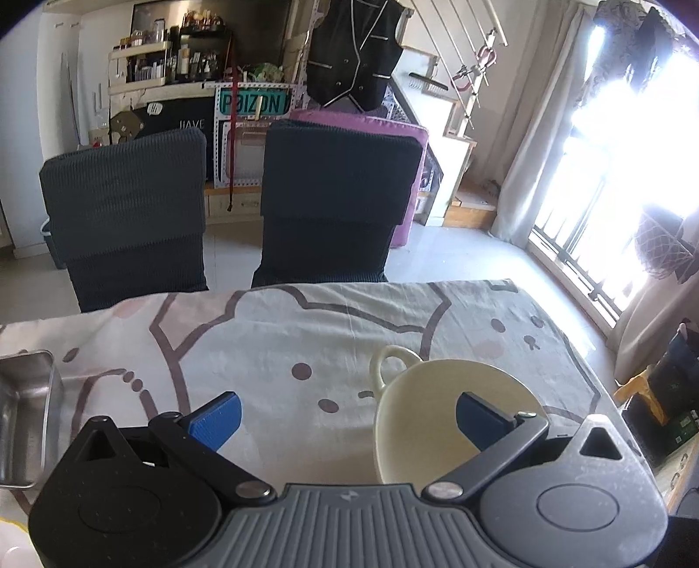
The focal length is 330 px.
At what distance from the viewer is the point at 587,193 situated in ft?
6.295

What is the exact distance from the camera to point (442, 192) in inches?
83.72

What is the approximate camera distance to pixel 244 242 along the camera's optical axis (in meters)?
1.708

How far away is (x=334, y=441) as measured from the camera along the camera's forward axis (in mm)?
274

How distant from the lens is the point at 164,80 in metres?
1.146

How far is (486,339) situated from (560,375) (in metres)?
0.125

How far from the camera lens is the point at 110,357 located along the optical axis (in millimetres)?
273

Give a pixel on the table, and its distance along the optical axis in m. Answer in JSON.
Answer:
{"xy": [306, 332], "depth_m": 0.355}

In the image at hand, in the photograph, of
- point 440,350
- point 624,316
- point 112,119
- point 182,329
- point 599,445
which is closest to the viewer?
point 599,445

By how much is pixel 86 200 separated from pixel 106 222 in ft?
0.247

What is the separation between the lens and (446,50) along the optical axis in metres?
1.348

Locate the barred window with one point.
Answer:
[612, 210]

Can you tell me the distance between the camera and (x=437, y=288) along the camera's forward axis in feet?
1.497

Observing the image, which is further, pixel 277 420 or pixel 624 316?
pixel 624 316

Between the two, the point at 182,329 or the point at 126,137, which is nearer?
the point at 182,329

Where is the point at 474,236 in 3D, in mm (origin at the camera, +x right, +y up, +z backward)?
(982, 646, -2363)

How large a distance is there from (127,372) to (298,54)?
168.6 centimetres

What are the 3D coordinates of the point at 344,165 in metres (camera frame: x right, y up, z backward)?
(-0.008, 0.371, -0.728)

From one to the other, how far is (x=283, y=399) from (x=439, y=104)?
6.574 ft
